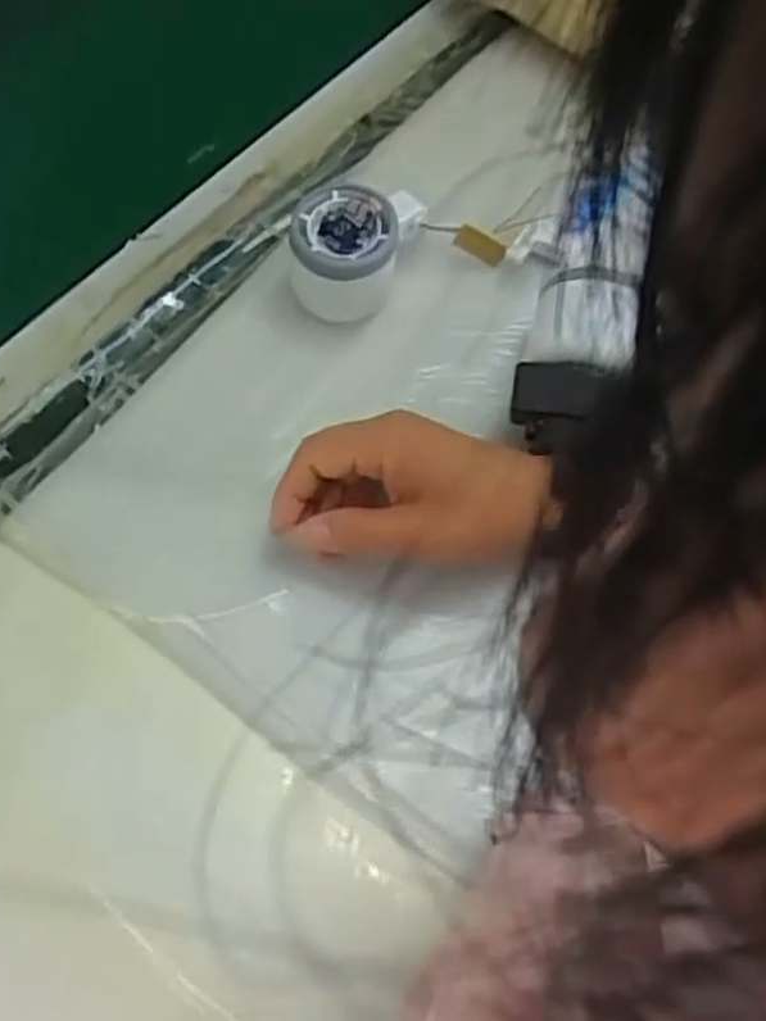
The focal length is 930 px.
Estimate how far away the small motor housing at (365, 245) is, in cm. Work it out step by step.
Edges: (353, 183), (353, 322)
Physical span ~ 7.8 cm
Span in pixels = 322 - 183 = 139 px
Depth = focal length * physical span / span in pixels = 930 * 7.8 / 139 = 52.2 cm
